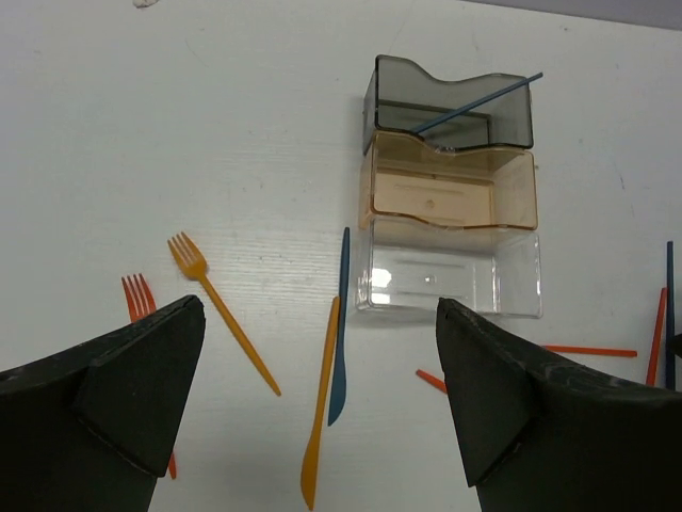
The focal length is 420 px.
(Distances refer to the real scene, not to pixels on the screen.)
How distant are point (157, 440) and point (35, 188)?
376 millimetres

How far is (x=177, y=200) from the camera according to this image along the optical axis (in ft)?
1.33

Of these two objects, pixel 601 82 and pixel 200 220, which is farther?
pixel 601 82

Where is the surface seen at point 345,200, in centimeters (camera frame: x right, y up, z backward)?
(1.3, 6.2, -43.2)

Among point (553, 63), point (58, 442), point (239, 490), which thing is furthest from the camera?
point (553, 63)

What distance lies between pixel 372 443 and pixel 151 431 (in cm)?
31.4

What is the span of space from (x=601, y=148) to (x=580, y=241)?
12.6 cm

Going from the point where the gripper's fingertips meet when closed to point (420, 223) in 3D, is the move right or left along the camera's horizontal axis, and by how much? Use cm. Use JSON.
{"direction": "right", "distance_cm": 8.5}

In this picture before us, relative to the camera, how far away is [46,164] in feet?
1.29

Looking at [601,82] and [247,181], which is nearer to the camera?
[247,181]

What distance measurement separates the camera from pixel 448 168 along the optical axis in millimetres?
441

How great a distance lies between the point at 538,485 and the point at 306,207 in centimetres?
36.5

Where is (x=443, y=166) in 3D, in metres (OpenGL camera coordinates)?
(0.117, 0.098, -0.441)

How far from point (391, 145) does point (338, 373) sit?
8.79 inches

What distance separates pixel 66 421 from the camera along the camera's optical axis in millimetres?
75

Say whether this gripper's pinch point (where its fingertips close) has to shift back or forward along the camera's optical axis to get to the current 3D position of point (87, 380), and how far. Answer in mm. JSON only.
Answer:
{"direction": "back", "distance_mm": 68}

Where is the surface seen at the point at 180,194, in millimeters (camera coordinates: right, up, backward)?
(-148, 64, -406)

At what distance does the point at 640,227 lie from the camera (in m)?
0.48

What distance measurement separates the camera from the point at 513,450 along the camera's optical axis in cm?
8.4

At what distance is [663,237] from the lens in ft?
1.58

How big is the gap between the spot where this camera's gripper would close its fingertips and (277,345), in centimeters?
25.3

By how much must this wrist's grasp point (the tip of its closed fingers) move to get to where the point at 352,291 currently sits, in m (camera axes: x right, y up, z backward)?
(0.024, -0.014, -0.263)

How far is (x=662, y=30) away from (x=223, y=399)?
27.95 inches

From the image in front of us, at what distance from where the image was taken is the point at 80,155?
0.40 meters

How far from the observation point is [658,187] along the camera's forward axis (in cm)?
49.7

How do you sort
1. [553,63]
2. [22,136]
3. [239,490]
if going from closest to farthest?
1. [239,490]
2. [22,136]
3. [553,63]
